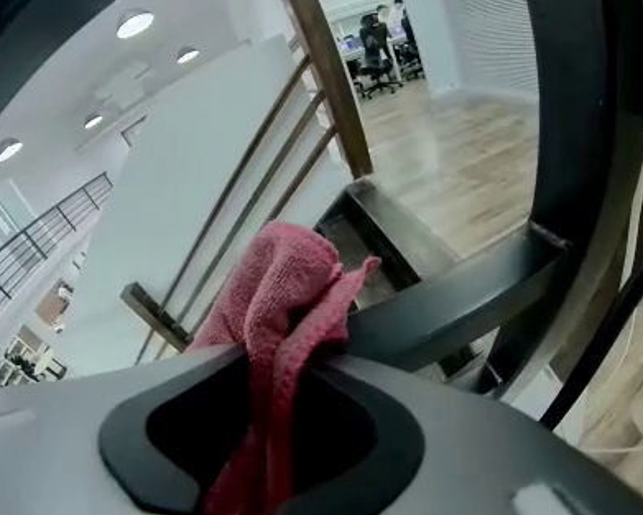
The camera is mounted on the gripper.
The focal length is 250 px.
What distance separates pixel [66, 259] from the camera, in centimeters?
335.0
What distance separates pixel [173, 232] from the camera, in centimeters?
140.3
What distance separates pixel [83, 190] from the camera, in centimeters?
413.8
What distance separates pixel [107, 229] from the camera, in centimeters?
127.1
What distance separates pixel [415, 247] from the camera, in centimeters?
90.2
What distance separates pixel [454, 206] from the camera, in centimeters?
99.8
